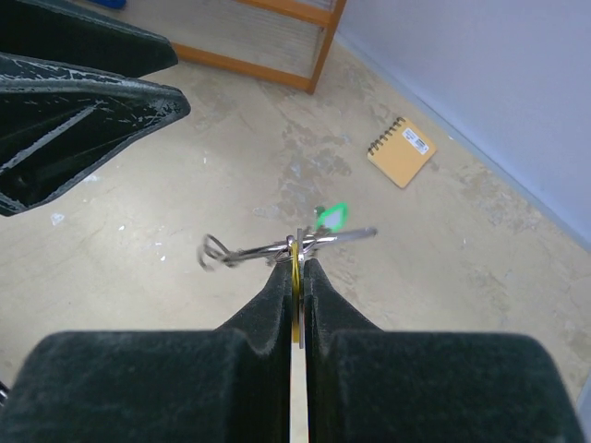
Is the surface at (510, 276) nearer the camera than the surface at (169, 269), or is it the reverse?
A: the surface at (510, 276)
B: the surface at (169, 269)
B

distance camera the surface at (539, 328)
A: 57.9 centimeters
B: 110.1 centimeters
A

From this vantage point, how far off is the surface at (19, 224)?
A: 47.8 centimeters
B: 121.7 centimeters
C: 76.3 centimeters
A

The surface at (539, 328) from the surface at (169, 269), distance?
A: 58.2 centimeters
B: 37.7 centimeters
A

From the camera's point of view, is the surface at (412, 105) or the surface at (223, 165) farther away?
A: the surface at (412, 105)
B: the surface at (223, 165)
A

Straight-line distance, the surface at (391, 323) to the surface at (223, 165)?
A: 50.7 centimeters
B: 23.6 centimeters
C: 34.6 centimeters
C

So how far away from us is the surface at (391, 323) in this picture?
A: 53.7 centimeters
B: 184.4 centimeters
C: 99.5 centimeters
A

